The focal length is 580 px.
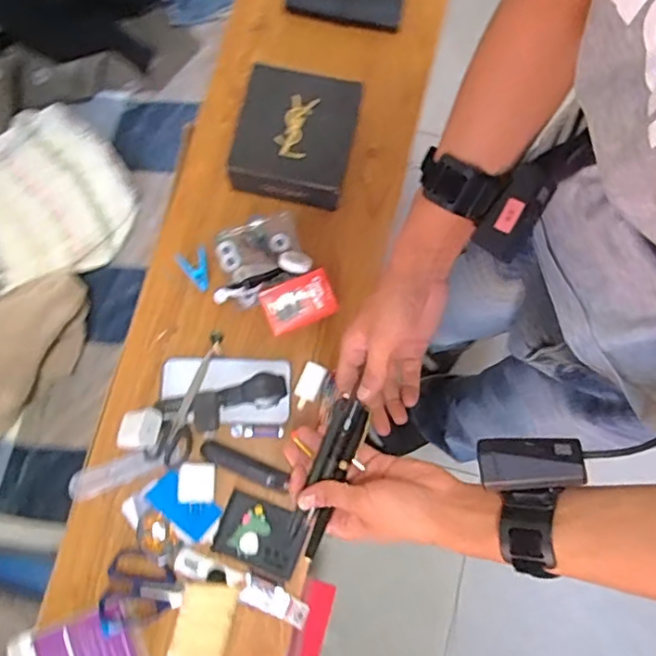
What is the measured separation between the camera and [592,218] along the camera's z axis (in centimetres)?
41.9

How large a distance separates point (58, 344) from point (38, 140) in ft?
1.22

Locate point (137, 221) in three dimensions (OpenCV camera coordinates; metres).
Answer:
(-0.317, -0.176, 0.960)

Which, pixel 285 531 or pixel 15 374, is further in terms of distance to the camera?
pixel 15 374

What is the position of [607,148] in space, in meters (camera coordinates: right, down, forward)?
(0.150, -0.096, 0.315)

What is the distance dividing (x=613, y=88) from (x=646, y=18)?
0.04m

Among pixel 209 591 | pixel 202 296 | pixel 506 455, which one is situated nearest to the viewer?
pixel 506 455

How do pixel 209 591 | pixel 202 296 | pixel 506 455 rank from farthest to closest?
pixel 202 296 > pixel 209 591 > pixel 506 455

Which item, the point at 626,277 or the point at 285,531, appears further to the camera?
the point at 285,531

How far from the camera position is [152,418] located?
27.54 inches

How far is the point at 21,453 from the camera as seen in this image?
889mm

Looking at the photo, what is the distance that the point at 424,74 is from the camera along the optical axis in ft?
2.70

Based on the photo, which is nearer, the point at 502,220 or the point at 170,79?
the point at 502,220

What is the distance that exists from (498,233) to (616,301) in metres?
0.10

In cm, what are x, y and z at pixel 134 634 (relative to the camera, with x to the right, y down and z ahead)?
(-22.2, 35.2, 65.6)

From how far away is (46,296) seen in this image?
2.823ft

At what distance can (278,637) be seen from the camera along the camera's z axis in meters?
0.68

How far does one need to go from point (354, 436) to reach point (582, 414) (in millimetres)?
239

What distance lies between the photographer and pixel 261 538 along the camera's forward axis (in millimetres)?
699

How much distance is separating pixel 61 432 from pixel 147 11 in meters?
0.76

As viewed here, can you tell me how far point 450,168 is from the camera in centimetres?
44.1

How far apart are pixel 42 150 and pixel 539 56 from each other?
0.87 m

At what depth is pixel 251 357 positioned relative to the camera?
0.75 metres
